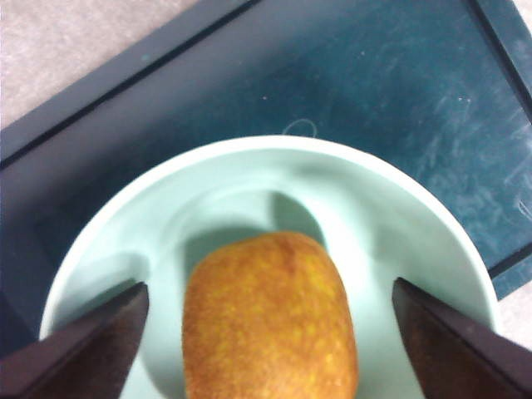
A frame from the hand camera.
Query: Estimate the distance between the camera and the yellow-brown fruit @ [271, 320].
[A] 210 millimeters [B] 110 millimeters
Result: B
